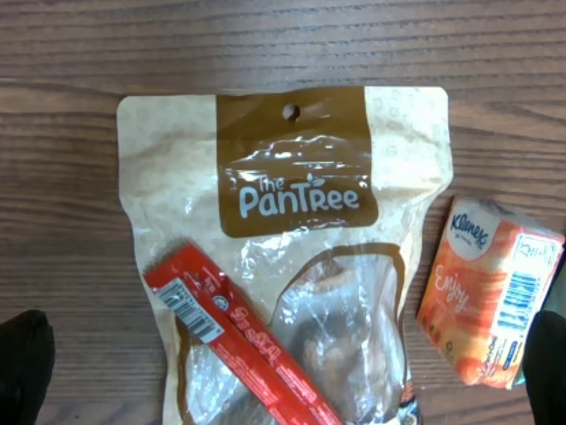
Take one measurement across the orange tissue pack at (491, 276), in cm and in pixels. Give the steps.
Real span ≈ 7.8 cm
Opposite edges: (459, 379), (511, 213)
Span in the image = √((511 - 459)² + (379 - 213)²) = 174 px
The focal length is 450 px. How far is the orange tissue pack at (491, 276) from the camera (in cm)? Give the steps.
Depth = focal length × real span / span in the image = 450 × 7.8 / 174 = 20.2 cm
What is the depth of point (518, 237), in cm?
18.2
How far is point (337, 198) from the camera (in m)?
0.199
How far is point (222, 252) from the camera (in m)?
0.195
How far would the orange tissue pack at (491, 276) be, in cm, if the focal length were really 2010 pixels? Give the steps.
Depth = focal length × real span / span in the image = 2010 × 7.8 / 174 = 90.1 cm
